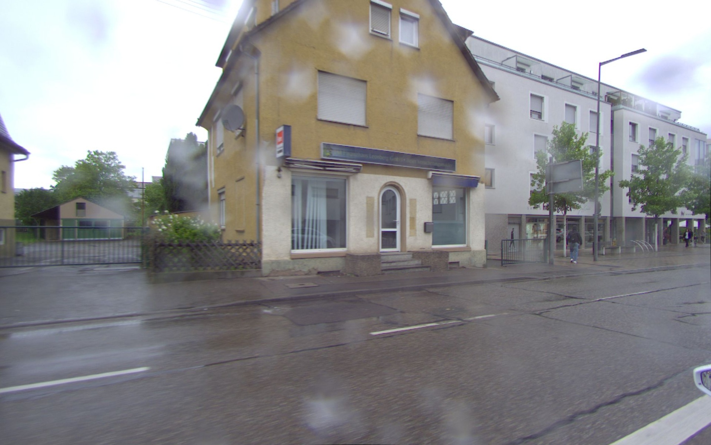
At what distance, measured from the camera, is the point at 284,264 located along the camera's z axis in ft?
34.6

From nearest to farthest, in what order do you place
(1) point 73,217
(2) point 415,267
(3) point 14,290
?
(3) point 14,290 → (2) point 415,267 → (1) point 73,217

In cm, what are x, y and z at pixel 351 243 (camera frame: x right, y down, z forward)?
(-22, 55, 1172)

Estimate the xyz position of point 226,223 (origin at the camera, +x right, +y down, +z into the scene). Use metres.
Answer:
(-5.17, -0.05, 14.32)

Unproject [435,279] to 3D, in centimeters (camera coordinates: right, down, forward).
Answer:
(220, 147, 1037)

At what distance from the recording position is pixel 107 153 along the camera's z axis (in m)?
66.2

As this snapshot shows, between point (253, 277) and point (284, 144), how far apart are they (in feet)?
11.7

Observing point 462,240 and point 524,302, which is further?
point 462,240

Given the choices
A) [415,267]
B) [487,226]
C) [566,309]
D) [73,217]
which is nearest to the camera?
[566,309]

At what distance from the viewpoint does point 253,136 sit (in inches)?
403

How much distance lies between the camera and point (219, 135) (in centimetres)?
1522

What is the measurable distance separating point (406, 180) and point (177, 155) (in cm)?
2073

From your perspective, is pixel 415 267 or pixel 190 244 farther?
pixel 415 267

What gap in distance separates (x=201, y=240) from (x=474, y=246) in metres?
10.1

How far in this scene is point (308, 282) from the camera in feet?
30.5

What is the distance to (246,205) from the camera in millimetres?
11547

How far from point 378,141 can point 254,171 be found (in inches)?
165

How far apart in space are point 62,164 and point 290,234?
69791 millimetres

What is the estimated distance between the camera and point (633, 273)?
12.7m

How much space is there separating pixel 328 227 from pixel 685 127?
5115 cm

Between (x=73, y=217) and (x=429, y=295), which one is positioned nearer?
(x=429, y=295)

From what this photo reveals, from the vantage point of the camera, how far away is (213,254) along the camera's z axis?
11.3 metres

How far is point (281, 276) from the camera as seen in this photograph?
10.2 meters
